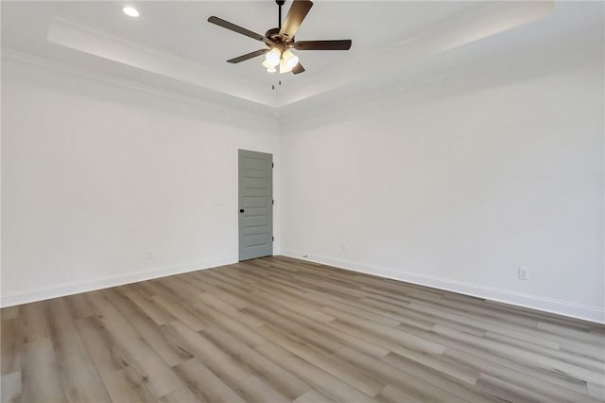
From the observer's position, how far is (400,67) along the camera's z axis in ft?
12.1

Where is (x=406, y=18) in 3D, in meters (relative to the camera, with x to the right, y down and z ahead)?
(1.19, -2.08, 3.18)

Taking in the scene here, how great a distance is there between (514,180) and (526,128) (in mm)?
603

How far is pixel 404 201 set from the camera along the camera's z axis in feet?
13.9

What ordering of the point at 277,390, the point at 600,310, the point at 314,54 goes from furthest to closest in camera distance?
the point at 314,54, the point at 600,310, the point at 277,390

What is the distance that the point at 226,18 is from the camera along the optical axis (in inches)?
125

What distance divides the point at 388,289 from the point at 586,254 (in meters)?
2.11

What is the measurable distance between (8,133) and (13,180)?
546mm

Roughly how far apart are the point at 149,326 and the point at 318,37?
3795mm

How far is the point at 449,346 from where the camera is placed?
7.77 ft

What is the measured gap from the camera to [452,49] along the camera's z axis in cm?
321

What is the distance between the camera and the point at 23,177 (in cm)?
337

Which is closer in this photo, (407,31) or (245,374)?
(245,374)

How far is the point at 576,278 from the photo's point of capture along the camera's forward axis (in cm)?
295

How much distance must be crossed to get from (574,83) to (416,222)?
7.50 feet

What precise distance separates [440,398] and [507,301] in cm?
224

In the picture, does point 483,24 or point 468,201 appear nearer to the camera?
point 483,24

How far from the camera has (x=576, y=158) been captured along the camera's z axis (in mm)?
2955

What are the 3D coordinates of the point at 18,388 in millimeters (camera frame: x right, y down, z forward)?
(-1881, 1237, 1853)

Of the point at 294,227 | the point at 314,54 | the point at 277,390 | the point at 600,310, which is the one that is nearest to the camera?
the point at 277,390

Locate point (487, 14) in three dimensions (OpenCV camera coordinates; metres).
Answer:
(1.94, -1.96, 2.93)

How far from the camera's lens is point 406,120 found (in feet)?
13.9

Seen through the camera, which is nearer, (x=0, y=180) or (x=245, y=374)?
(x=245, y=374)
